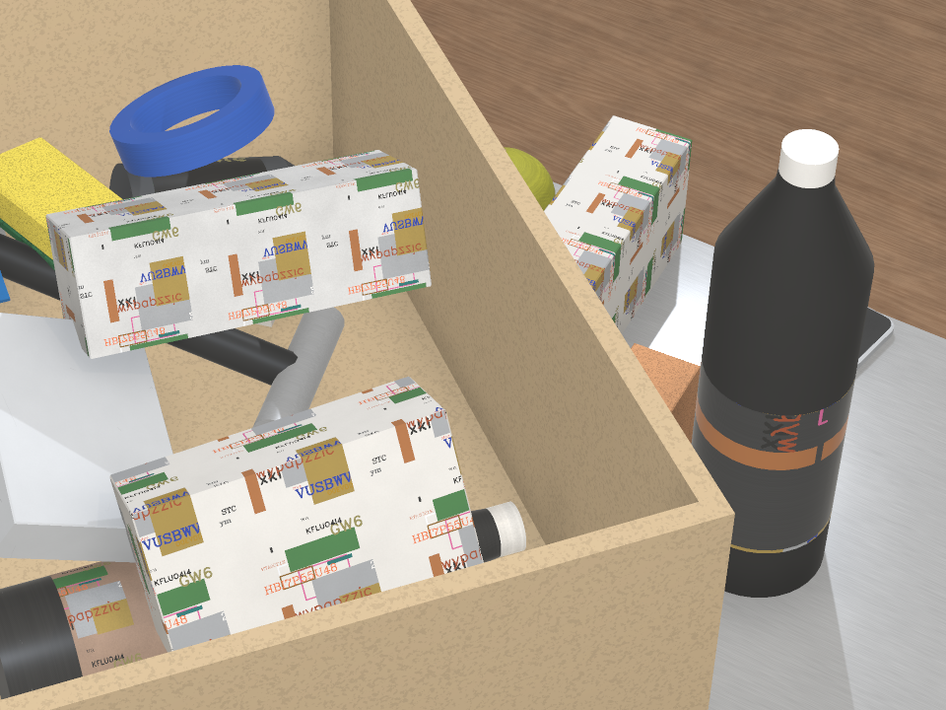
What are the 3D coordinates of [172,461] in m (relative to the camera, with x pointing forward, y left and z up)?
(1.297, 0.160, -0.057)

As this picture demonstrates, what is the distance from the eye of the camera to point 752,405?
1355 mm

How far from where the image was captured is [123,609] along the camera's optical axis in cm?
133.1

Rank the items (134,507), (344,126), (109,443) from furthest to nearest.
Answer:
(344,126)
(109,443)
(134,507)

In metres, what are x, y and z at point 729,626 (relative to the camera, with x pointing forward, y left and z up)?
(1.445, -0.153, -0.161)

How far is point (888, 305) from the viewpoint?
3.027m

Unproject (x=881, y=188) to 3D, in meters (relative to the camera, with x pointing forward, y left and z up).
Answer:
(3.191, -0.536, 0.218)

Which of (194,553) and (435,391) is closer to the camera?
(194,553)

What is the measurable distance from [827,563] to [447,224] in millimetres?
314

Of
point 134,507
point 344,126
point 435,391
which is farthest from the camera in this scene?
point 344,126

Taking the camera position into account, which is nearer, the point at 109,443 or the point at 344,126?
the point at 109,443

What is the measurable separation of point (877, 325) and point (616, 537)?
0.484 meters

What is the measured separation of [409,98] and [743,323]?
0.314m

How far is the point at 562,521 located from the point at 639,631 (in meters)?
0.201

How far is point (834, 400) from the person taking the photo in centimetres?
136.0

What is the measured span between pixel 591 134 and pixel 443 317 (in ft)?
5.632

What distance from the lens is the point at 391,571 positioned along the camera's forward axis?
1.292 meters

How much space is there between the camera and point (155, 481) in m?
1.276

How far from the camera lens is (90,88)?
162.8 centimetres

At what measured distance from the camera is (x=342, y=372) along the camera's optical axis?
1591 mm

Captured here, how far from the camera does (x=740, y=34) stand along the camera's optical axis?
3.433 m

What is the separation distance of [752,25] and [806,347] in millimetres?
2190
